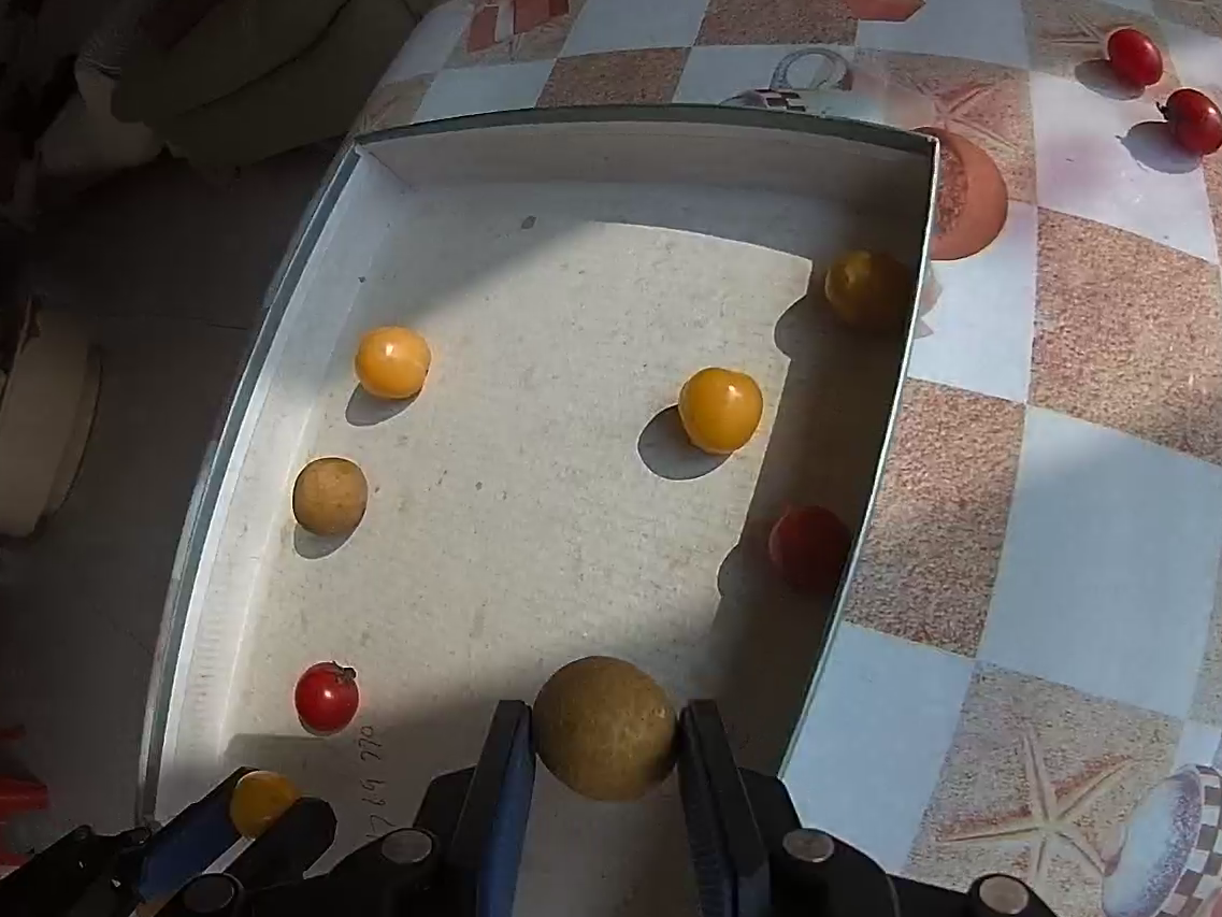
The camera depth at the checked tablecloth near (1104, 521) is 5.1 in.
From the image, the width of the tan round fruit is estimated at 1.0 in.
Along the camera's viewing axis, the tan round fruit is 4.2 in out.
